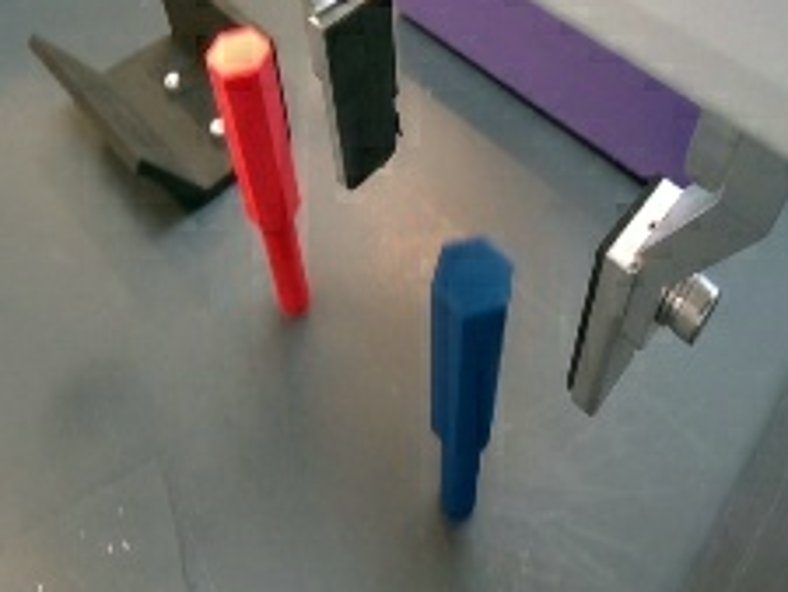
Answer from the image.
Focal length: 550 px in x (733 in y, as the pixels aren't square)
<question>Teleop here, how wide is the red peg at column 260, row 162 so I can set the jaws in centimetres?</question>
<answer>2.0</answer>
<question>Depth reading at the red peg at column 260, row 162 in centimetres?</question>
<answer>20.6</answer>
